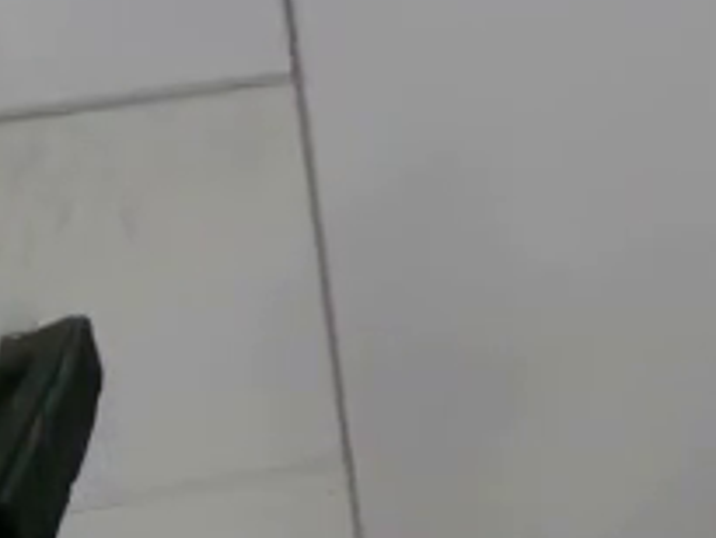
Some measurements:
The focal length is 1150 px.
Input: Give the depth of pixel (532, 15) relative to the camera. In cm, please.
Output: 51.0 cm
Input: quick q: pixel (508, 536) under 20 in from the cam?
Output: nope
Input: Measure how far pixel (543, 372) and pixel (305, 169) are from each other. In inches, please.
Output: 6.8 in
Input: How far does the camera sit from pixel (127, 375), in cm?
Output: 57.2 cm
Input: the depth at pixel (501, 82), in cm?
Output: 52.2 cm
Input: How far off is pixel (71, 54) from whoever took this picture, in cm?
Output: 49.3 cm
